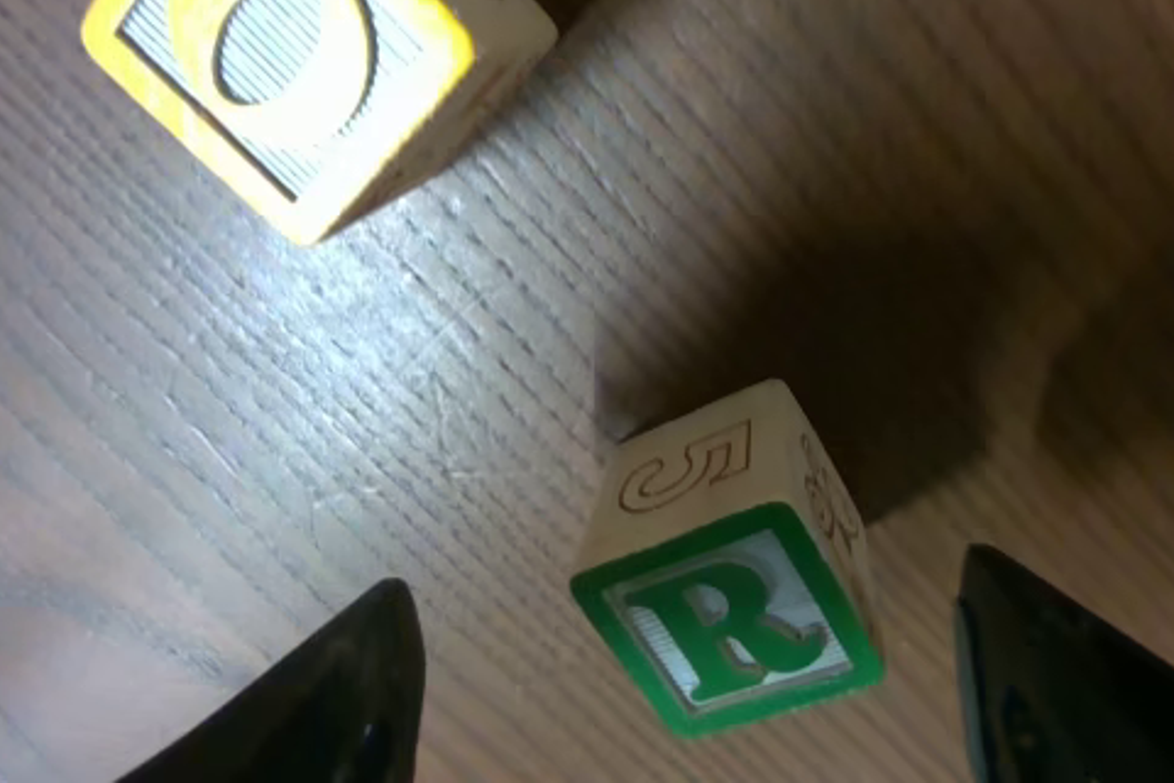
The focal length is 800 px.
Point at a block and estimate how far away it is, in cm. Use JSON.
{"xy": [717, 586], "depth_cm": 9.2}
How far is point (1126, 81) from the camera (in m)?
0.09
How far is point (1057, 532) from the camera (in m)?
0.12
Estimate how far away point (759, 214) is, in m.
0.10
